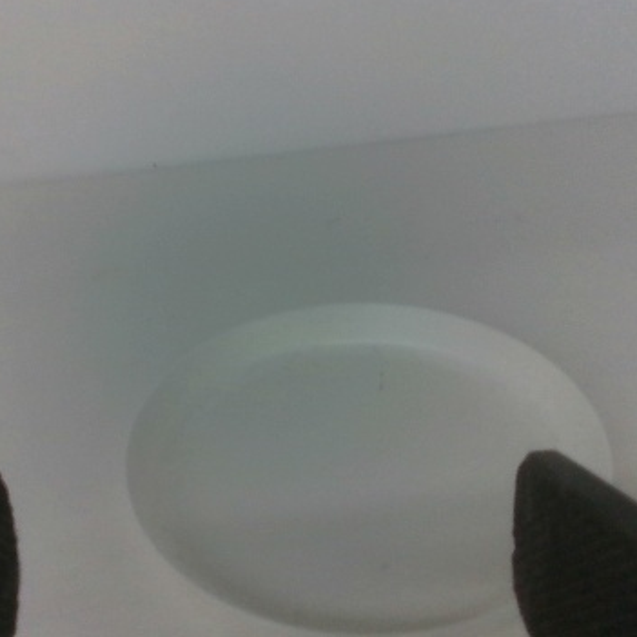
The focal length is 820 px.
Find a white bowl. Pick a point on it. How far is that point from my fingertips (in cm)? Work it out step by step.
Where the fingertips would meet: pixel (271, 524), depth ≈ 11.9 cm
White bowl: pixel (260, 478), depth ≈ 33.7 cm
Forward = object depth − fingertip depth = 33.7 − 11.9 = 21.8 cm
Right of the fingertips ≈ 0.3 cm
Down from the fingertips ≈ 3.8 cm
Total distance = √(forward² + right² + down²) = √(21.8² + 0.3² + 3.8²) = 22.1 cm
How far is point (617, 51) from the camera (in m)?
0.585
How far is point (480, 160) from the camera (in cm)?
60.6
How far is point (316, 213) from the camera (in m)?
0.556
